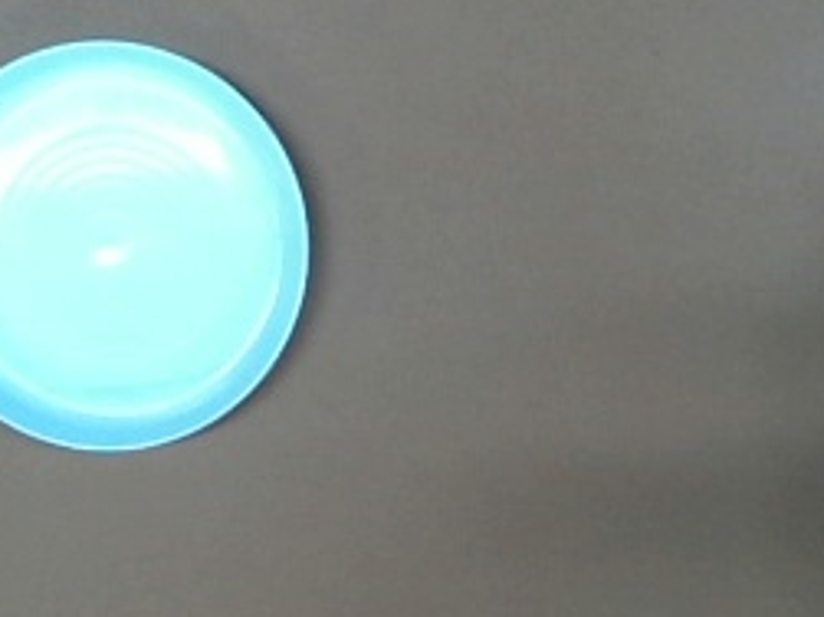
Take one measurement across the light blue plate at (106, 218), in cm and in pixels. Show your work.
Actual size ~ 18.6 cm
Edge pixels: (105, 41), (105, 451)
Apparent size = 451 - 41 = 410 px
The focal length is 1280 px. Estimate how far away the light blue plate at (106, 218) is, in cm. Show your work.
Depth = focal length * actual size / apparent size = 1280 * 18.6 / 410 = 58.1 cm
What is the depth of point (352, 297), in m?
0.592
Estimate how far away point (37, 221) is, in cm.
58.6
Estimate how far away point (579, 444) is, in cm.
59.5
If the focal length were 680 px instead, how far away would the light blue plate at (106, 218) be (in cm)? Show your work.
Depth = focal length * actual size / apparent size = 680 * 18.6 / 410 = 30.8 cm
